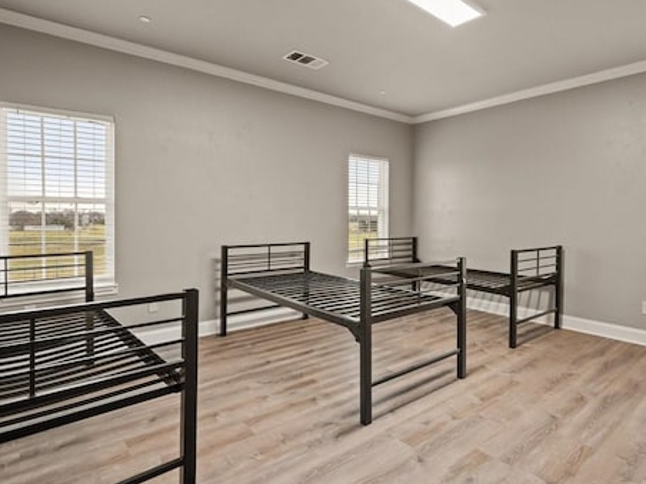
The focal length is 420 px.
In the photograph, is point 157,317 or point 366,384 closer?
point 366,384

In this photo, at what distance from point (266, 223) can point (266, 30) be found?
201cm

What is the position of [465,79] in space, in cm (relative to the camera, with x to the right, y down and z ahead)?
(152, -174, 421)

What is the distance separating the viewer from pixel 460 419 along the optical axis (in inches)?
98.7

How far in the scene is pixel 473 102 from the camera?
4.98m

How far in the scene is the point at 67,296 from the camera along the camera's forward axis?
3687 mm

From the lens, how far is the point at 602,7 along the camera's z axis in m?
2.62

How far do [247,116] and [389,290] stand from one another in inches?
94.6

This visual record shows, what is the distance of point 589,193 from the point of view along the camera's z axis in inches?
158

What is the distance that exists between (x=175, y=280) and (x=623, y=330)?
4.33 m

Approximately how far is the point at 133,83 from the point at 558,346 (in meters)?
4.53

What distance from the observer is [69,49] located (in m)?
3.57

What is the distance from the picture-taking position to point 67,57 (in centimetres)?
357

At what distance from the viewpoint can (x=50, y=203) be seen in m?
3.63

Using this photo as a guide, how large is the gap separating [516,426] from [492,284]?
198cm

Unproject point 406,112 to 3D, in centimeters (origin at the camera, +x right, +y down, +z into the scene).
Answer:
(118, -182, 566)

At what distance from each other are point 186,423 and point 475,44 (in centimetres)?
341

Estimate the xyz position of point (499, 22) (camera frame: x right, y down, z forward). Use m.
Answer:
(1.33, -1.66, 2.93)

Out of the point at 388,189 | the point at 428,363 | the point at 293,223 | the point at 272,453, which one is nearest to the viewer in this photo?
the point at 272,453

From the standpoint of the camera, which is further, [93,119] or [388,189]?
[388,189]

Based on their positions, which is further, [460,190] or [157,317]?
[460,190]

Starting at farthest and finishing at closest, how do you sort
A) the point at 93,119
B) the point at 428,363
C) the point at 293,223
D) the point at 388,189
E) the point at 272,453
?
the point at 388,189
the point at 293,223
the point at 93,119
the point at 428,363
the point at 272,453

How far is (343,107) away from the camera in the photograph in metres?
5.23
